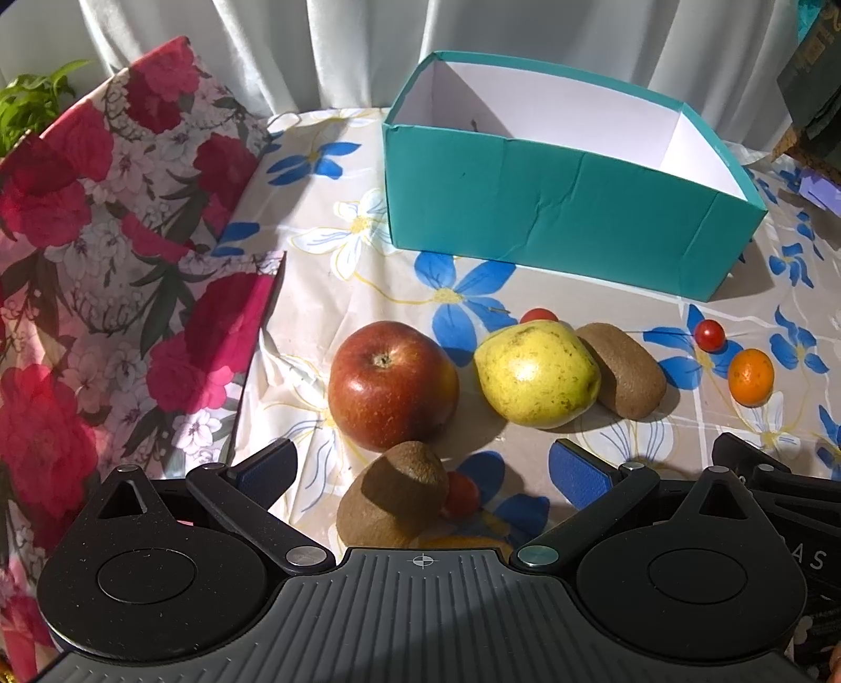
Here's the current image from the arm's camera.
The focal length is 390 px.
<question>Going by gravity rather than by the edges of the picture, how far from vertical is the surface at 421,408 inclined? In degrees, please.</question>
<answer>35</answer>
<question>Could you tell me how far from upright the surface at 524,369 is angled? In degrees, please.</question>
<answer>55</answer>
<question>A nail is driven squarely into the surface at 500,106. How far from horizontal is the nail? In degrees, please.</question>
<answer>0</answer>
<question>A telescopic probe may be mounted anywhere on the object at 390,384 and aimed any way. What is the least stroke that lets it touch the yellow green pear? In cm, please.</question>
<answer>1.2</answer>
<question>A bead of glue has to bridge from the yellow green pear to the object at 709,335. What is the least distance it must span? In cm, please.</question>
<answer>13.4</answer>
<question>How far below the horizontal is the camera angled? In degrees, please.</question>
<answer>57</answer>
